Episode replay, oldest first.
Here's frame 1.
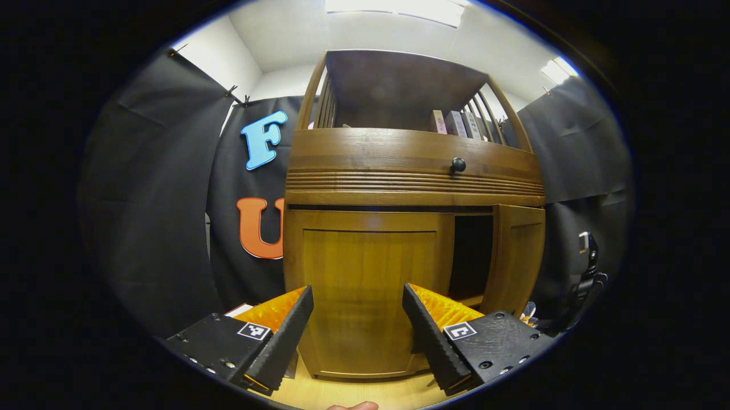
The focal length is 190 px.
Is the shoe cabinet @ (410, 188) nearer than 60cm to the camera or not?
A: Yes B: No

A

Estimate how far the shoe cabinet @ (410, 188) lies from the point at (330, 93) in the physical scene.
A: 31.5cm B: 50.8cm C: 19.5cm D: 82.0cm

B

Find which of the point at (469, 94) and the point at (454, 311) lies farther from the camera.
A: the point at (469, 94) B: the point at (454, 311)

A

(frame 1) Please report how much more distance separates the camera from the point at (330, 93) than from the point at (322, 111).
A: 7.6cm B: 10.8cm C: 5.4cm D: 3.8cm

A

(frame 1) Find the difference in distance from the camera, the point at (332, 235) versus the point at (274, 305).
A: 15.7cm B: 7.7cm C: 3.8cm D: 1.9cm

A

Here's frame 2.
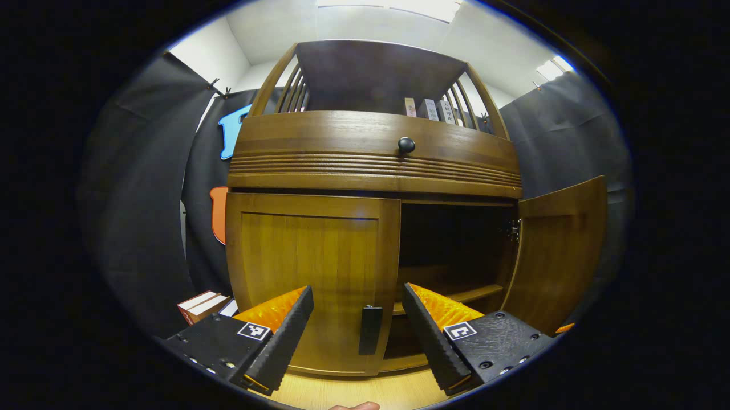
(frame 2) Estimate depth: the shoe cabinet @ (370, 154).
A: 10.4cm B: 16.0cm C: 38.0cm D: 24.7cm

D

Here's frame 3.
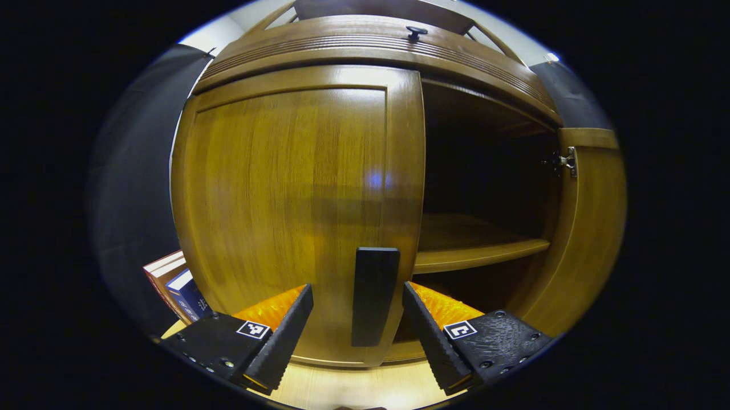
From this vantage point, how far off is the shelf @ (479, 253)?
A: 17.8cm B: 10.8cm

A

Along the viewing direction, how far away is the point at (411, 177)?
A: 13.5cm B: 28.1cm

A

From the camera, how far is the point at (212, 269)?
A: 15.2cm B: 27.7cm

A

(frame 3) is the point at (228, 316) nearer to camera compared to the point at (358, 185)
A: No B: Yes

B

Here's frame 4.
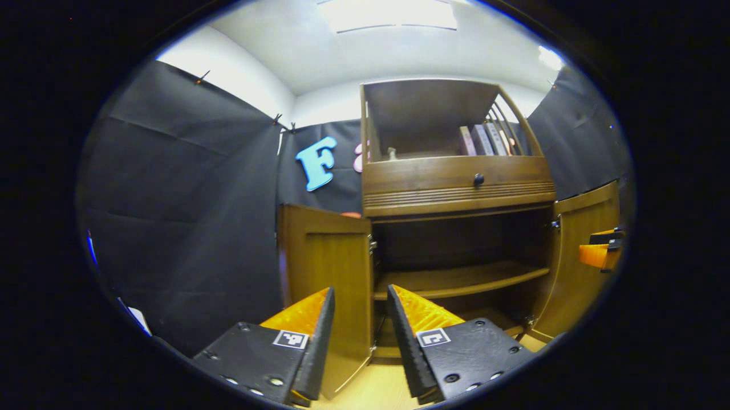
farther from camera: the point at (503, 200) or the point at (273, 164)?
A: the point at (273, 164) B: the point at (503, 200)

A

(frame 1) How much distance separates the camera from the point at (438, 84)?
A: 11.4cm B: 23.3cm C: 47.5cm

C

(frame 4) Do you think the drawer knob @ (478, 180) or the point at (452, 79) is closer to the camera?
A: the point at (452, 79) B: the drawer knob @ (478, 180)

B

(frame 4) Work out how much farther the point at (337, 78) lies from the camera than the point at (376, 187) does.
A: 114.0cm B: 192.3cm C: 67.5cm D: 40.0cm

A

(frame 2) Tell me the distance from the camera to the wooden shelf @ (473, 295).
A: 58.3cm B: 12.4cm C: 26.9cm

C

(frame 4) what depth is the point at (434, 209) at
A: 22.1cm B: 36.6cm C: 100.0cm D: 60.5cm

B

